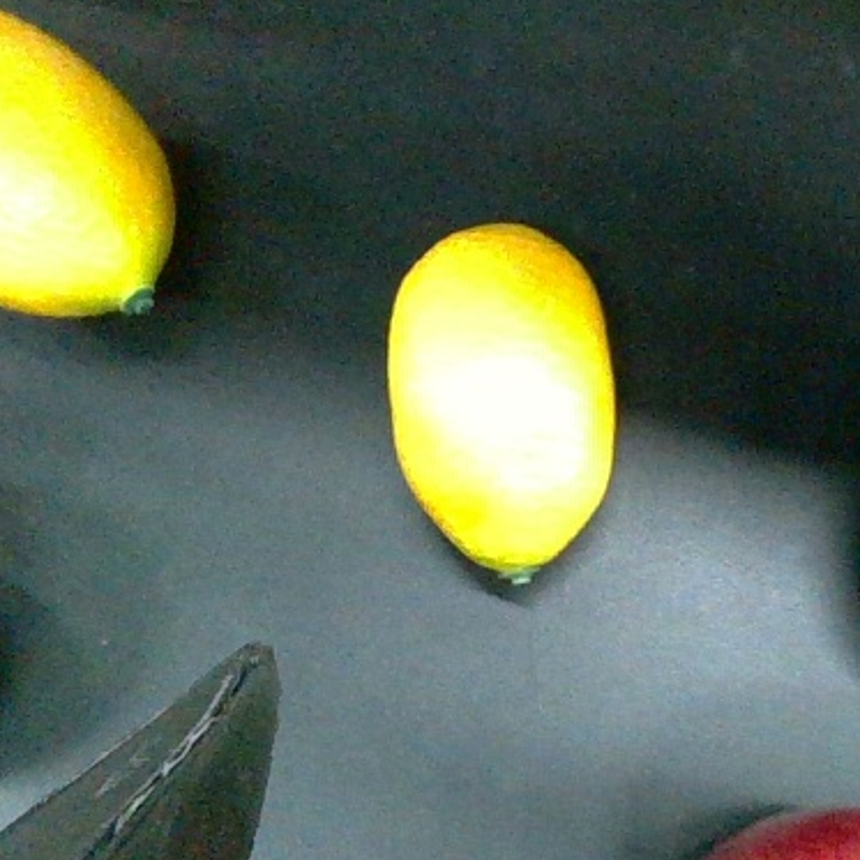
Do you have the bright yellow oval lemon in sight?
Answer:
yes
